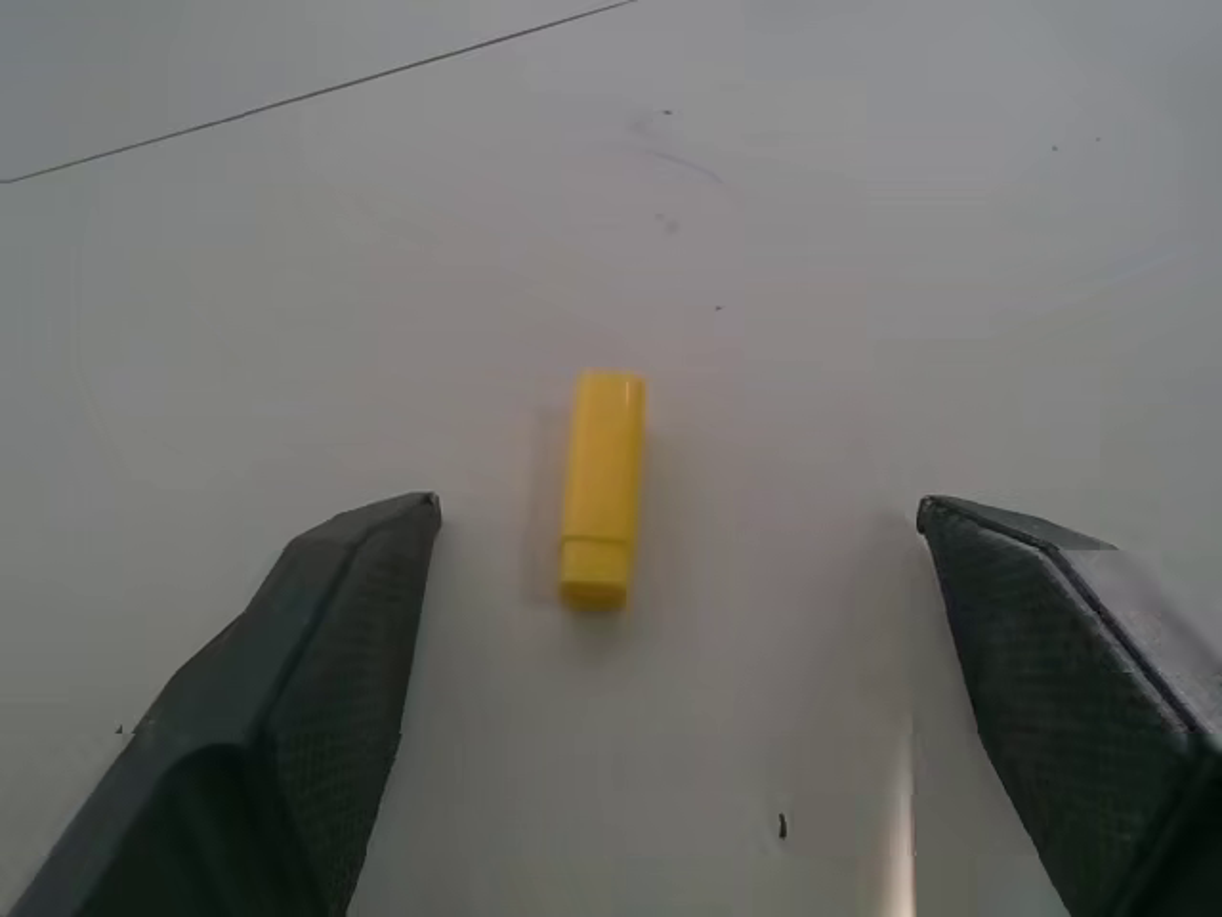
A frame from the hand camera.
Operator: What size is the cap at (600, 486) along its longest edge?
(A) 16 mm (B) 125 mm (C) 63 mm (D) 32 mm
Robot: D
Operator: Need depth of the cap at (600, 486) from the camera.
(A) 186 mm (B) 26 mm (C) 49 mm (D) 96 mm
Robot: D
